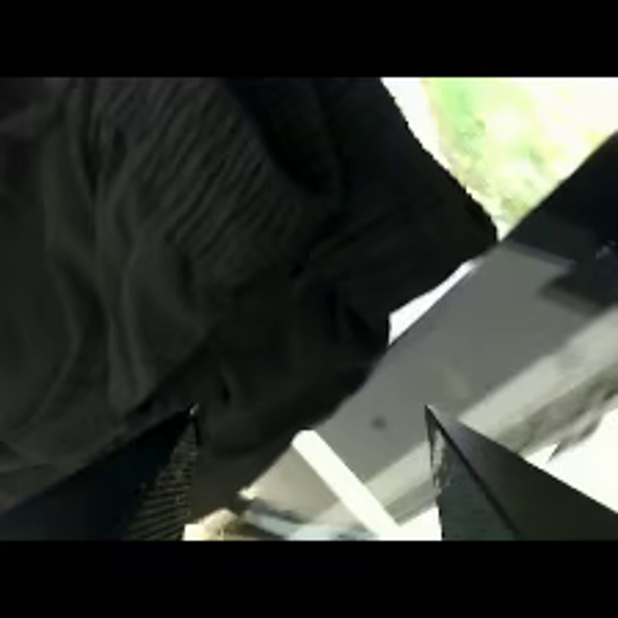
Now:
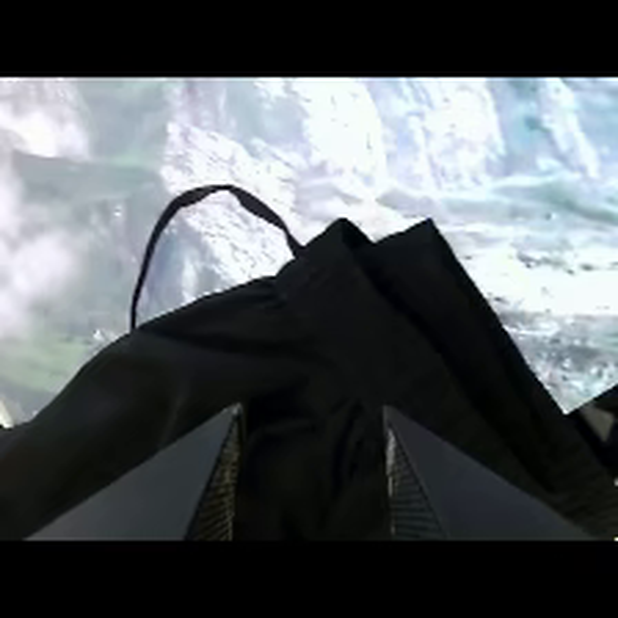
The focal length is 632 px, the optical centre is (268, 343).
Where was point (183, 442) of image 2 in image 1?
on the gripper
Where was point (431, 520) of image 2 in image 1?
on the gripper
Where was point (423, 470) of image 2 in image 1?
on the gripper
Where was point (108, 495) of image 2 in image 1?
on the gripper
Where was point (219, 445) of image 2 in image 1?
on the gripper
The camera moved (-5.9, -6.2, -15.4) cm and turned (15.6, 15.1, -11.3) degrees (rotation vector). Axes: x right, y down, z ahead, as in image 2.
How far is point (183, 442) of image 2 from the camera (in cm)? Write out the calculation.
Same point in image 1: it moves with the camera, so can't triangulate
Depth: about 14.5 cm
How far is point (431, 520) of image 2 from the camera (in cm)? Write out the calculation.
Same point in image 1: it moves with the camera, so can't triangulate
Depth: about 14.0 cm
